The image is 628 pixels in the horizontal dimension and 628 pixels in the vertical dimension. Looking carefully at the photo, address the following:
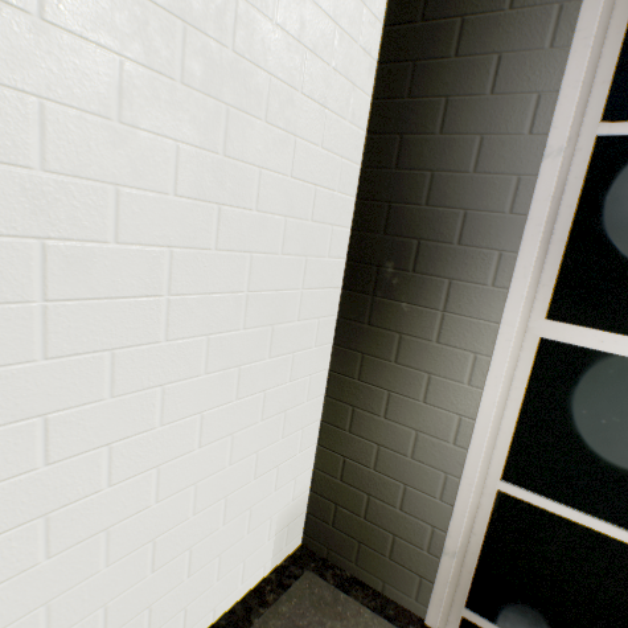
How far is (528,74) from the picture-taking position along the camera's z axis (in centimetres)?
188

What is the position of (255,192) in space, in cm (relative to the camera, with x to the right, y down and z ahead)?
(-23, -48, 173)

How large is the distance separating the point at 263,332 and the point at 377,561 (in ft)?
5.30

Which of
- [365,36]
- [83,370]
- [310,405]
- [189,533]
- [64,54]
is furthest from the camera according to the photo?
[310,405]

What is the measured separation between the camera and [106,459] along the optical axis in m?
1.41

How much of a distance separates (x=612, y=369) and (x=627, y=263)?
1.57ft

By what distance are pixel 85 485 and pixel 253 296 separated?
0.94 metres

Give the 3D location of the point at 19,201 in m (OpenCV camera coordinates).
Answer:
(-0.72, -0.27, 1.06)

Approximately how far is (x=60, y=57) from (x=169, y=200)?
0.44 meters

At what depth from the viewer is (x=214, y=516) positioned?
6.41 ft

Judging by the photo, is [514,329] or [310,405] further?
[310,405]

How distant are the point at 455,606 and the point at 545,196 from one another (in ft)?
7.51

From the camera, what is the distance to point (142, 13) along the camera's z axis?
1224 mm

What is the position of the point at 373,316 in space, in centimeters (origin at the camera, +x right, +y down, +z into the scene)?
(33, 2, 237)

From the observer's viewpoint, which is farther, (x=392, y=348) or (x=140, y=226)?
(x=392, y=348)

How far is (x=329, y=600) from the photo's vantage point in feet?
7.73

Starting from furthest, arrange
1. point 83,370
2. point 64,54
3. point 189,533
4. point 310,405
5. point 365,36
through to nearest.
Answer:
point 310,405
point 365,36
point 189,533
point 83,370
point 64,54

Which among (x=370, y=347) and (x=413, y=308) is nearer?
(x=413, y=308)

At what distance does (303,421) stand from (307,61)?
5.86 ft

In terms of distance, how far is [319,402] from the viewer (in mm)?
2558

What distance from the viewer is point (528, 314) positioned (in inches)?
80.1

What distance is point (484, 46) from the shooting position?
197 cm

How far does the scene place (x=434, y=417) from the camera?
2.21m
